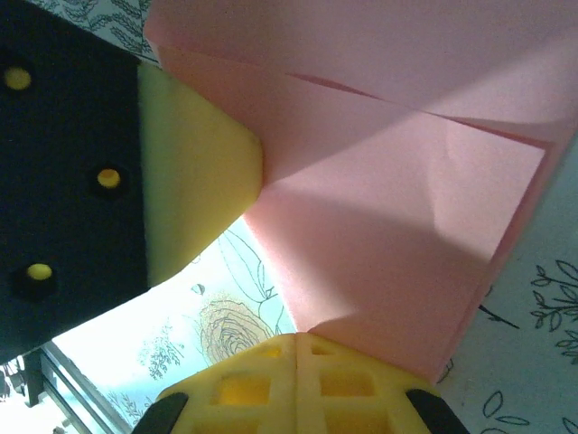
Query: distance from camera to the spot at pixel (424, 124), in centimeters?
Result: 6.5
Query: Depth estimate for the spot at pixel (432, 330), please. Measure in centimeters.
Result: 7.4
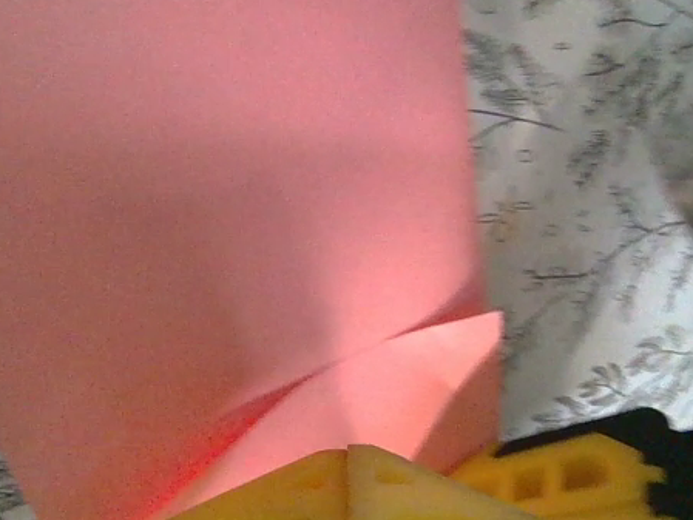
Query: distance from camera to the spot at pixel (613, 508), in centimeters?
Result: 11.0
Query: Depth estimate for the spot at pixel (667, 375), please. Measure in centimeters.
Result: 21.6
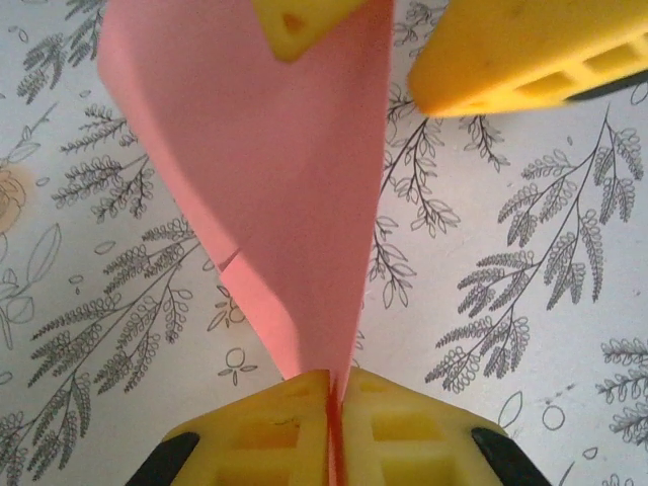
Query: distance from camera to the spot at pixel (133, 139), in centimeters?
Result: 14.2
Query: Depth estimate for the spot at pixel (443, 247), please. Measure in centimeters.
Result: 12.3
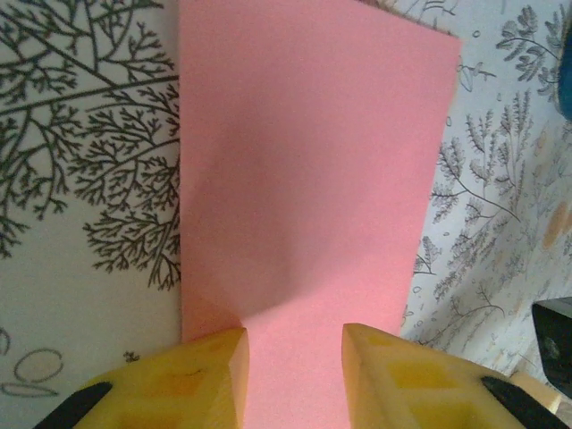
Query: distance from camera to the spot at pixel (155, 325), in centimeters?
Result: 7.7
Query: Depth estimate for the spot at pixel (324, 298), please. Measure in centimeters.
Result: 11.1
